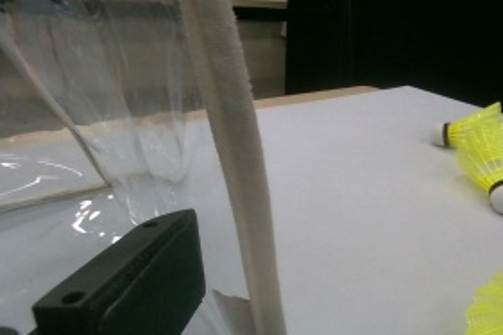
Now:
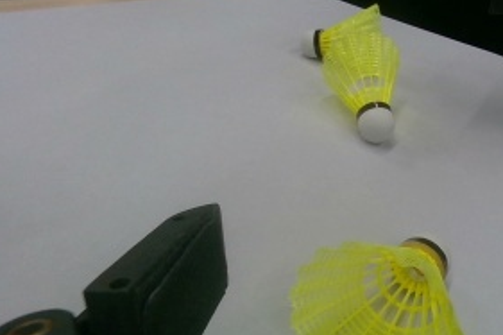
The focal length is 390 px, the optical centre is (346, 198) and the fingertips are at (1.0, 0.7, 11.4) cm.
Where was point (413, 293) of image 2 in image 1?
out of view
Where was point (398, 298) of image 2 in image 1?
out of view
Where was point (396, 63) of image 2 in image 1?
out of view
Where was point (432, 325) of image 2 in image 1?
out of view
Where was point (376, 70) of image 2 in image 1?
out of view
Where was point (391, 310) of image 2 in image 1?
out of view
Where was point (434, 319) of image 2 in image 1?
out of view
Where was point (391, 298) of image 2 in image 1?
out of view
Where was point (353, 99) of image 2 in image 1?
[485, 177]
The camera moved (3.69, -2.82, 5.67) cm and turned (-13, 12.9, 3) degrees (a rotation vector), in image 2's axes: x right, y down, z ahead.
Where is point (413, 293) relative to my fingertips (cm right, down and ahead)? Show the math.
In image 1: out of view, so can't triangulate
Estimated depth ≈ 18.1 cm
Right of the camera = (x - centre x) * depth / focal length = (413 - 346) * 18.1 / 390 = 3.1 cm
Down from the camera = (y - centre y) * depth / focal length = (293 - 198) * 18.1 / 390 = 4.4 cm
From the fingertips = (right, down, depth) - fingertips = (3.1, 4.4, 18.1) - (1.0, 0.7, 11.4) = (2.1, 3.7, 6.7) cm
Between the fingers? no
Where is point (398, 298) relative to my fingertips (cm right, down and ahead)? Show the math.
In image 1: out of view, so can't triangulate
Estimated depth ≈ 17.9 cm
Right of the camera = (x - centre x) * depth / focal length = (398 - 346) * 17.9 / 390 = 2.4 cm
Down from the camera = (y - centre y) * depth / focal length = (298 - 198) * 17.9 / 390 = 4.6 cm
From the fingertips = (right, down, depth) - fingertips = (2.4, 4.6, 17.9) - (1.0, 0.7, 11.4) = (1.4, 3.9, 6.5) cm
Between the fingers? no
